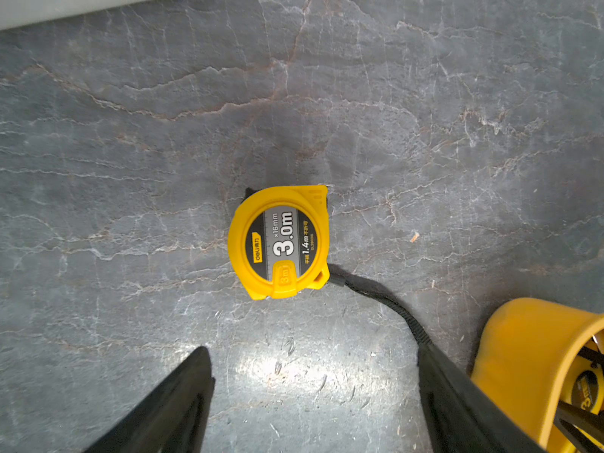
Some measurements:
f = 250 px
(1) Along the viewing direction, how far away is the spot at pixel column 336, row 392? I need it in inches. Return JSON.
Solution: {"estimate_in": 7.4}
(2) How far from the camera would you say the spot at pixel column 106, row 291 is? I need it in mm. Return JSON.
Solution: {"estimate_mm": 157}
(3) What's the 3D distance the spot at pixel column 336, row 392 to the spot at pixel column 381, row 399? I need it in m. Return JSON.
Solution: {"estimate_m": 0.039}
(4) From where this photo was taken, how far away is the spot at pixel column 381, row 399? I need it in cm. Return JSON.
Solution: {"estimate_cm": 19.6}
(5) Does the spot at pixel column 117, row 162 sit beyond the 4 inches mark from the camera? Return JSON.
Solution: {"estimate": true}
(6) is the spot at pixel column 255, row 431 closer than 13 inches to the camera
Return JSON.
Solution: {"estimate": true}
